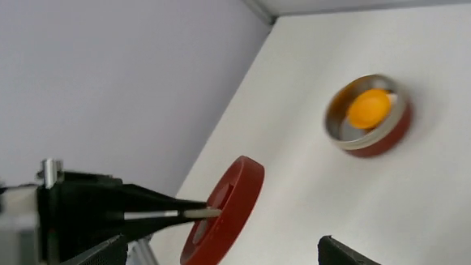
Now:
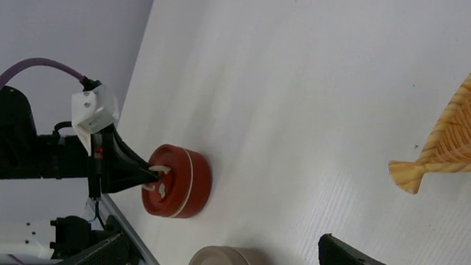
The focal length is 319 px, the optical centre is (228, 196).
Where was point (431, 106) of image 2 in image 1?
out of view
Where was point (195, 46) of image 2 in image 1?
[277, 153]
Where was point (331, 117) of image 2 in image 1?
out of view
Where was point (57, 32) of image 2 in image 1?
[142, 101]
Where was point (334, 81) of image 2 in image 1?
[433, 258]
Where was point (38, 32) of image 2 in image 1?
[126, 101]
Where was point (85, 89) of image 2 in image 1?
moved
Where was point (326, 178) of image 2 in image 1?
out of view
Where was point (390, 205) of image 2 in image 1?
out of view
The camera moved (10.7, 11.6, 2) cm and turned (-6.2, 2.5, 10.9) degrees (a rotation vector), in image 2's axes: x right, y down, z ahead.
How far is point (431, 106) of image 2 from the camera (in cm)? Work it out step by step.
Match in image 1: out of view, so can't triangulate
Estimated depth ≈ 27.6 cm
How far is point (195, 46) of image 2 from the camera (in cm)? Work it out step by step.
Match in image 1: (277, 153)
Lens distortion: small
Corrected for the turn = (277, 153) rotated by (6.2, -2.5, -10.9) degrees = (251, 110)
Parallax in y = 110 - 46 = 64 px
Pixels from centre = 110 - 196 = -86 px
Depth = (focal length * move down - pixels from centre * move ahead) / parallax = (319 * 11.6 - (-86) * 2) / 64 = (3700.4 - (-172)) / 64 = 3872.4 / 64 = 60.5 cm
